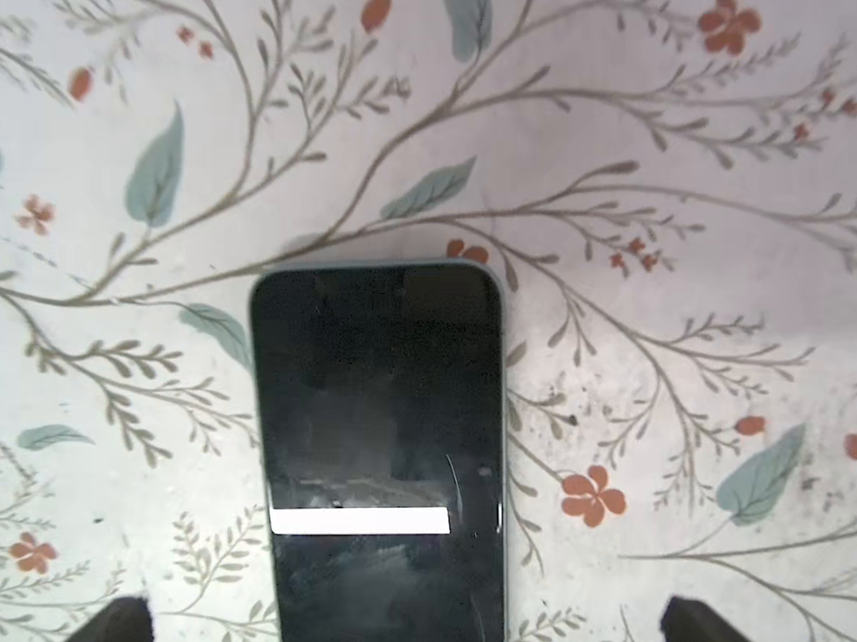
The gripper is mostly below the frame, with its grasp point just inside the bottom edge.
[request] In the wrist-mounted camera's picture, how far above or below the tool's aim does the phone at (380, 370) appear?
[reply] Up by 1.0 cm
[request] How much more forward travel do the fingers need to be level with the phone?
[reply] 6.7 cm
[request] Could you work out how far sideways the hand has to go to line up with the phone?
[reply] Left by 0.7 cm
